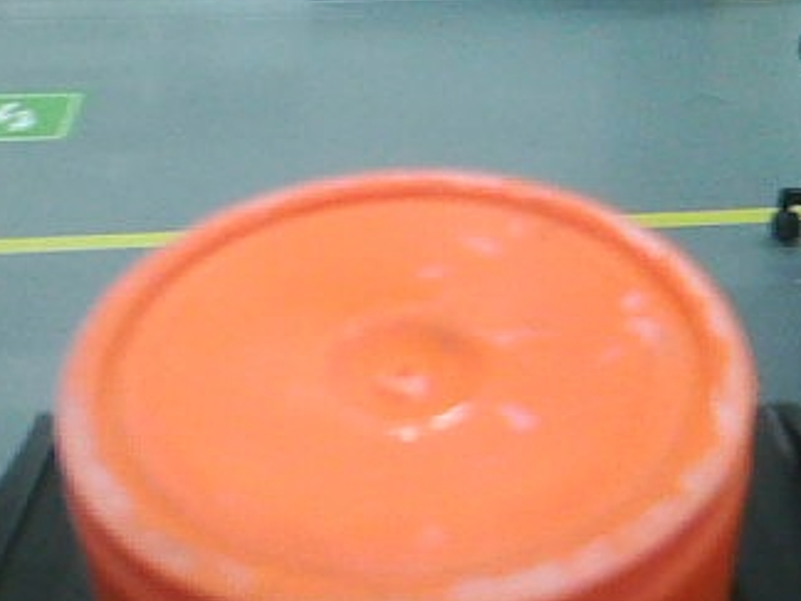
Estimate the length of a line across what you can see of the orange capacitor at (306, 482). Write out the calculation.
True size ≈ 4.2 cm
Edge pixels: (65, 482), (750, 482)
Apparent size = 750 - 65 = 685 px
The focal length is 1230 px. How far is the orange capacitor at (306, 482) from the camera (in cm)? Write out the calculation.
Depth = focal length · true size / apparent size = 1230 · 4.2 / 685 = 7.5 cm
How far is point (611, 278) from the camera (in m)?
0.087
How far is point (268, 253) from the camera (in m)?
0.090
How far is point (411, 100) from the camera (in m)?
2.922
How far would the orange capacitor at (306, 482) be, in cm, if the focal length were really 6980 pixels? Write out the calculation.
Depth = focal length · true size / apparent size = 6980 · 4.2 / 685 = 42.8 cm
